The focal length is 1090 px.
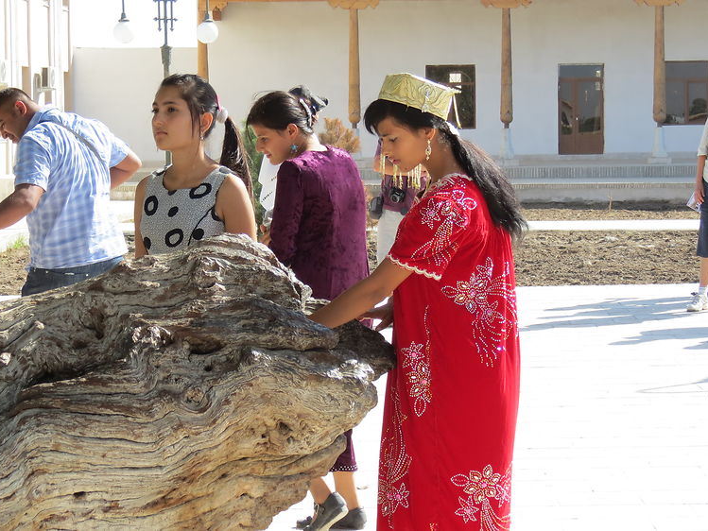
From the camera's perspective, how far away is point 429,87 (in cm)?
282

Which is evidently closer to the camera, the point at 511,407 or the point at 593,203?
the point at 511,407

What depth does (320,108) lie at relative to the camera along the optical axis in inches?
177

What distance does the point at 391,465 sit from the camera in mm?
2946

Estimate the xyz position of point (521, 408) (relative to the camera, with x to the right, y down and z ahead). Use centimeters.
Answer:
(90, 77, 584)

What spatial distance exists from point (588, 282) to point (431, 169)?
8.48 metres

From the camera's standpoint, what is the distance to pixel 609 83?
97.0 ft

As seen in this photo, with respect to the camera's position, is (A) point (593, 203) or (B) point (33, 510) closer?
(B) point (33, 510)

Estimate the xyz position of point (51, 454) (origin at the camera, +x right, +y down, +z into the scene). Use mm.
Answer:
(-675, 423, 2403)

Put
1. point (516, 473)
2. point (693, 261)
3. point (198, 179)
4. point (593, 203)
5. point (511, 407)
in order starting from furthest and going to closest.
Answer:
1. point (593, 203)
2. point (693, 261)
3. point (516, 473)
4. point (198, 179)
5. point (511, 407)

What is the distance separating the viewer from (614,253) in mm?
12719

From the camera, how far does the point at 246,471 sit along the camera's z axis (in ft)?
8.63

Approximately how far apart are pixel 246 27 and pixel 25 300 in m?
27.1

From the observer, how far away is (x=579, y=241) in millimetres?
13753

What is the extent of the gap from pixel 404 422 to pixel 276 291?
0.51 meters

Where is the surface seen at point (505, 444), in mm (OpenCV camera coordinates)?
(396, 469, 2857)

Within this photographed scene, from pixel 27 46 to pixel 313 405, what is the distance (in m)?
23.0

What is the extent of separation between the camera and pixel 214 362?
2.55 metres

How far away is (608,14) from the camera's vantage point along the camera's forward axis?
96.6 ft

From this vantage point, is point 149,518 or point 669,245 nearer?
point 149,518

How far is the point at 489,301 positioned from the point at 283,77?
26976 mm

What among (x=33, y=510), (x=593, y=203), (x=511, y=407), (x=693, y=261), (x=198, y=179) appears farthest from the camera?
(x=593, y=203)

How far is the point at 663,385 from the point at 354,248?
3054 millimetres
